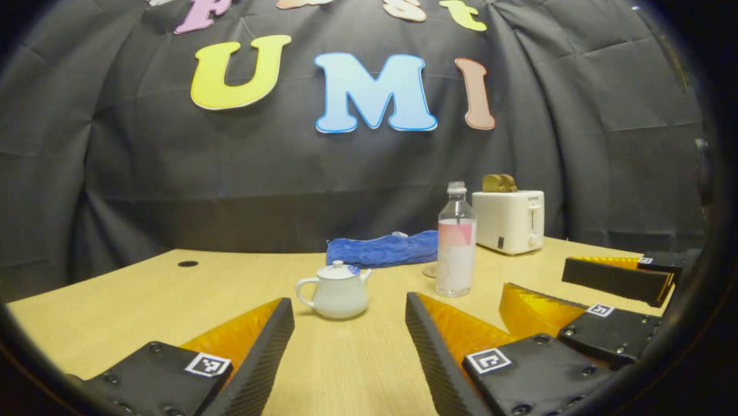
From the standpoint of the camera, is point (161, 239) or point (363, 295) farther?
point (161, 239)

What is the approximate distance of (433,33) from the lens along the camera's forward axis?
716 mm

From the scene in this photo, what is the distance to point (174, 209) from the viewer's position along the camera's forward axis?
59.8 centimetres

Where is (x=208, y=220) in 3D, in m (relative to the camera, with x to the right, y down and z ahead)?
(-0.473, 0.052, 0.627)

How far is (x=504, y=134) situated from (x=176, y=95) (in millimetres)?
1160

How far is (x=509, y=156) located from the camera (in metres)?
0.78

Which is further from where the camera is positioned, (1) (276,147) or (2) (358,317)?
(1) (276,147)

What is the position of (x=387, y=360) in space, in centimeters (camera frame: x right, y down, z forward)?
(2.5, 18.7, 22.2)

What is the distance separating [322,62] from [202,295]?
78.8 centimetres

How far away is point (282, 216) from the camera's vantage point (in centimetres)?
66.7

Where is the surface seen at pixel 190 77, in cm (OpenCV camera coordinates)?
(-58.8, -49.1, 56.2)

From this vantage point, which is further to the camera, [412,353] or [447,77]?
[447,77]

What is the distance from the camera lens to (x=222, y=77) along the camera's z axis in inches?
22.90

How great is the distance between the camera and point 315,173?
0.67 meters

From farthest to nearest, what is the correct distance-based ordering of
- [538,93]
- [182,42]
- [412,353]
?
[538,93] → [182,42] → [412,353]

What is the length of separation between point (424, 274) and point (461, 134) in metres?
0.53

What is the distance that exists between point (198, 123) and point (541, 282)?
970 mm

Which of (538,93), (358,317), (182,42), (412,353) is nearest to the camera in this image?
(412,353)

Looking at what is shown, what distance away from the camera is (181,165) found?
1.927 feet

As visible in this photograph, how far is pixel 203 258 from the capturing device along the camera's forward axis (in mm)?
562

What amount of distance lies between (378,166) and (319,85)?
33.8 cm

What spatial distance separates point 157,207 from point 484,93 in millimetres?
1213

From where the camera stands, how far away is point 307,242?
2.258 ft
